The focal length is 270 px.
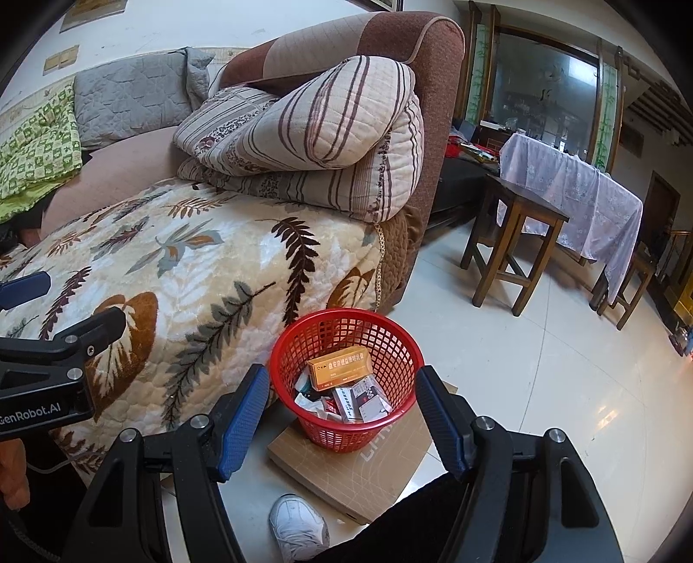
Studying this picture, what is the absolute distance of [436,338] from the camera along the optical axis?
2.691 ft

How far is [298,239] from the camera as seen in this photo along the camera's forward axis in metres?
0.38

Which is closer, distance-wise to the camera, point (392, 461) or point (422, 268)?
point (392, 461)

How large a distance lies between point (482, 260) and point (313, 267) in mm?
881

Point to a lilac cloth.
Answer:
(576, 195)

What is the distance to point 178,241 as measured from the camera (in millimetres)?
357

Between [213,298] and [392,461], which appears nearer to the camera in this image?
[213,298]

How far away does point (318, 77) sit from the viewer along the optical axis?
0.32 metres

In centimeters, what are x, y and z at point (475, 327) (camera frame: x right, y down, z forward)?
(48.9, 10.0, 88.1)

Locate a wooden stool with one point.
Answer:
(507, 243)

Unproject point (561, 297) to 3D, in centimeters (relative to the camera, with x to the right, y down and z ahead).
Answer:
(123.3, -1.1, 112.0)

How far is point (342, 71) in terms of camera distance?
0.29 metres

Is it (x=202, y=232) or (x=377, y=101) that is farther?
(x=202, y=232)

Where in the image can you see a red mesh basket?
[347, 429]

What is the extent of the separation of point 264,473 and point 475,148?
101.02 inches

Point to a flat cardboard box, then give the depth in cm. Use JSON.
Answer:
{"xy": [360, 472], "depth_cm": 37.9}

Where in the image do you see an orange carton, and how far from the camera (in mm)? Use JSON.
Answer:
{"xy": [340, 368], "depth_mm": 408}

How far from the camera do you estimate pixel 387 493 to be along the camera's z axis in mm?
350

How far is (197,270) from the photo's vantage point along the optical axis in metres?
0.30

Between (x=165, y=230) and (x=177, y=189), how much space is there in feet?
0.83

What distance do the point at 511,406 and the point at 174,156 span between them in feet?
4.40

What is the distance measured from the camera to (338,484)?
0.36 meters
